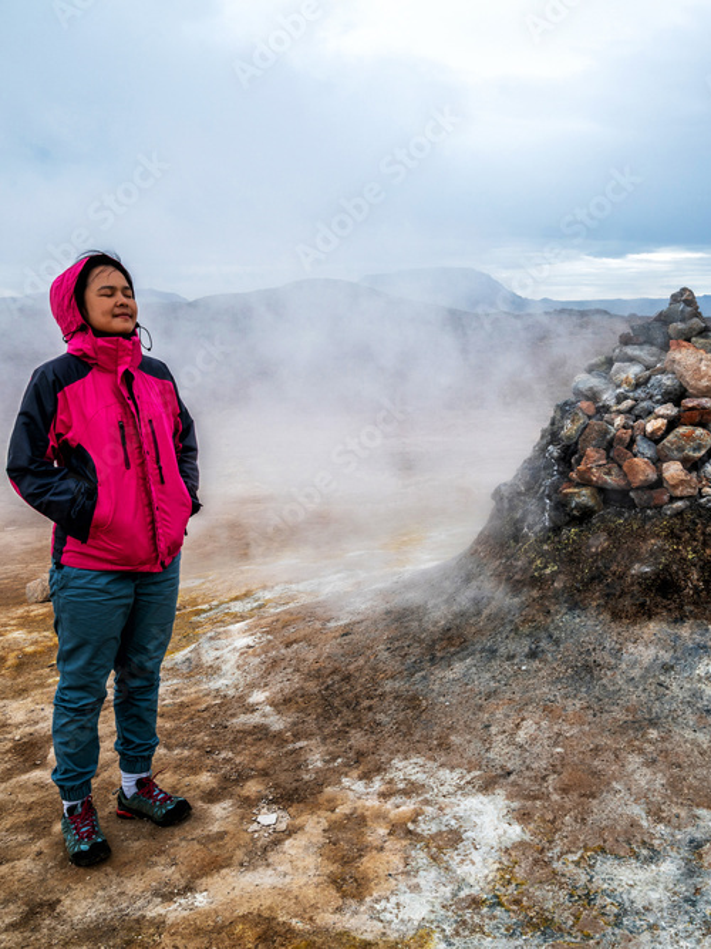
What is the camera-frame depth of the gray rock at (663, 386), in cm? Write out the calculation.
Edge pixels: (635, 396), (684, 387)
Real size across the view ≈ 25.2 cm
Size in pixels = sqrt((684 - 635)^2 + (396 - 387)^2) = 50 px
Focal length ≈ 710 px
Depth = focal length * real size / size in pixels = 710 * 25.2 / 50 = 357.8 cm
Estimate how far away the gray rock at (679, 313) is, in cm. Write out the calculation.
Edge pixels: (654, 319), (699, 312)
Real size across the view ≈ 25.6 cm
Size in pixels = sqrt((699 - 654)^2 + (319 - 312)^2) = 46 px
Depth = focal length * real size / size in pixels = 710 * 25.6 / 46 = 395.1 cm
